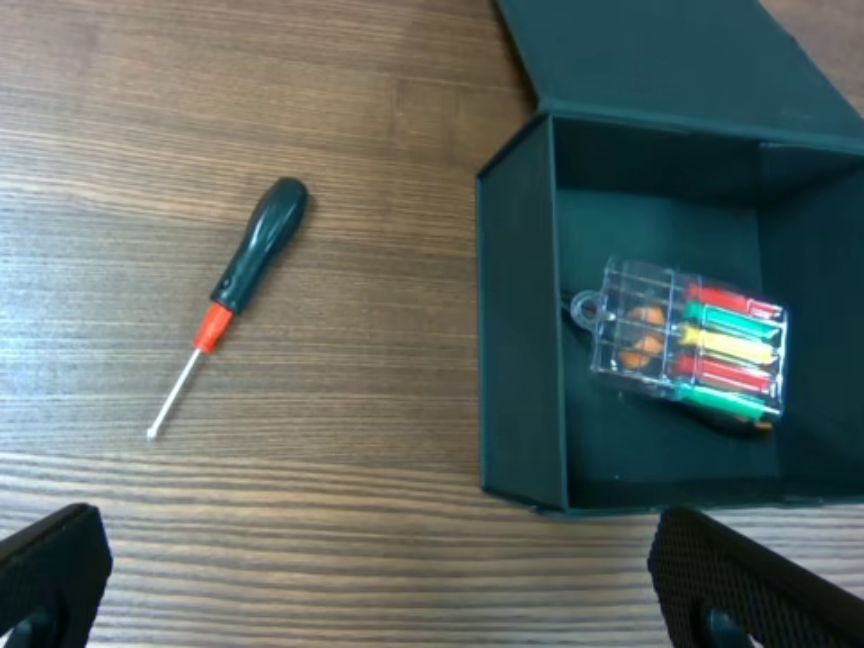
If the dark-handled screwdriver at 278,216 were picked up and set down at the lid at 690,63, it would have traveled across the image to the right.
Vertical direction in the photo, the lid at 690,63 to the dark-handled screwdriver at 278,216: down.
